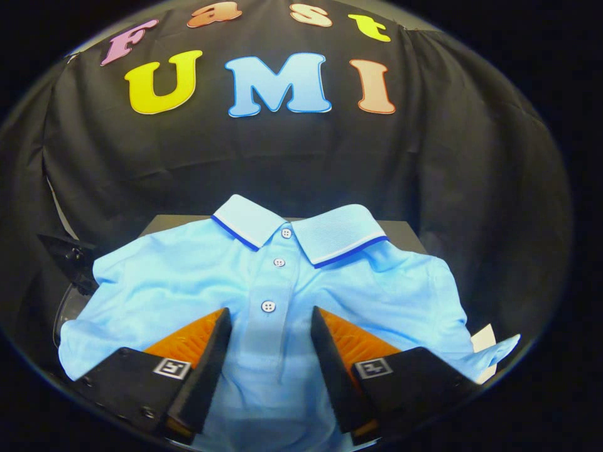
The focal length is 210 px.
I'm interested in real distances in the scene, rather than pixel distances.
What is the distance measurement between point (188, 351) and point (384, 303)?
14.9 centimetres

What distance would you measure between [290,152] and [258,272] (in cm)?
65.5

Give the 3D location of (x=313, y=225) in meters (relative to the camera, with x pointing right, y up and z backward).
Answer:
(0.013, 0.001, -0.212)

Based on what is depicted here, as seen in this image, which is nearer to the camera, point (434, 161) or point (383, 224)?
point (383, 224)

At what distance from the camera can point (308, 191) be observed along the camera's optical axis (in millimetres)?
828

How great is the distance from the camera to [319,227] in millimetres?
207

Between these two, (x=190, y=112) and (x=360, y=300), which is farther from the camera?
(x=190, y=112)

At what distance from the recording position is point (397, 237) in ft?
0.870

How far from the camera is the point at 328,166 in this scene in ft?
2.552

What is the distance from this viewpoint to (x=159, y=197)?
69.2 centimetres

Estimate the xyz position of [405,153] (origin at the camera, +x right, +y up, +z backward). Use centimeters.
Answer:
(47.6, 37.3, -78.9)

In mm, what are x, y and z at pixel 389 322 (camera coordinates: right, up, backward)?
(71, -84, -134)

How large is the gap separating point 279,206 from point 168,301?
0.729m

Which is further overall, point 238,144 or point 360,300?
point 238,144

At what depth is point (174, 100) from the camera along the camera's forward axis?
51.2cm

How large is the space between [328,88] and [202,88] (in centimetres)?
46.0

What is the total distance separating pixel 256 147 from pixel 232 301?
26.87 inches

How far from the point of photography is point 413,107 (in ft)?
2.161

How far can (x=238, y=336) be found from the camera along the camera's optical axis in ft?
0.403

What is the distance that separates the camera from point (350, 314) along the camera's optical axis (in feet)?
0.489

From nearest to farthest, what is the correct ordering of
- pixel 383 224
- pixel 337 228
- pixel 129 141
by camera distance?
pixel 337 228 → pixel 383 224 → pixel 129 141

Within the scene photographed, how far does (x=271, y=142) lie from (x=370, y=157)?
406 millimetres

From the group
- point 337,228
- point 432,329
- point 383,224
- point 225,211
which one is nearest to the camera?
point 432,329
